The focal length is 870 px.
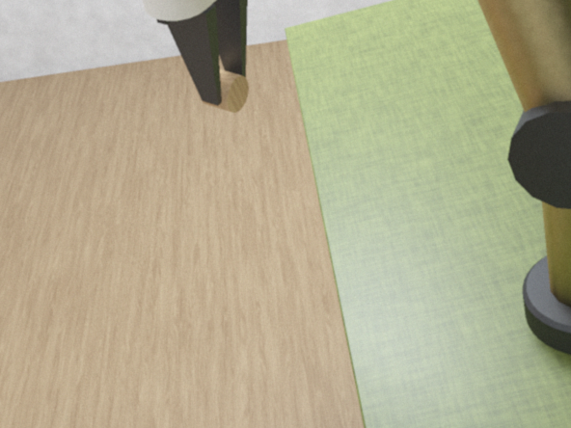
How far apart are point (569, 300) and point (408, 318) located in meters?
0.158

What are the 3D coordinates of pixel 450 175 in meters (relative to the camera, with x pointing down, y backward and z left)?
(-0.044, -0.983, -0.189)

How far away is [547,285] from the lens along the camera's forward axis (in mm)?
756

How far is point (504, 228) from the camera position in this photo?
2.905 feet

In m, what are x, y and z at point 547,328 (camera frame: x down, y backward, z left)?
(0.097, -0.728, -0.223)

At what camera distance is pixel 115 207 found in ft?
8.231

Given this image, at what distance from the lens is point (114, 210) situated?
2498mm

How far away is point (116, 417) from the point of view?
72.46 inches

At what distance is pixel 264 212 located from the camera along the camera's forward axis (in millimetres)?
2303

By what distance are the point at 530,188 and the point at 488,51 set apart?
23.27 inches

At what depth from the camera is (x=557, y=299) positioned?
2.424ft

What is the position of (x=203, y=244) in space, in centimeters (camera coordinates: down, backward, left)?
(7.8, -225.7, 21.0)

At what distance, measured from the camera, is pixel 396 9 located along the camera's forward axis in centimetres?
137.9

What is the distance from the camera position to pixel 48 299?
7.336ft

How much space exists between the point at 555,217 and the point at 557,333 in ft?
0.352
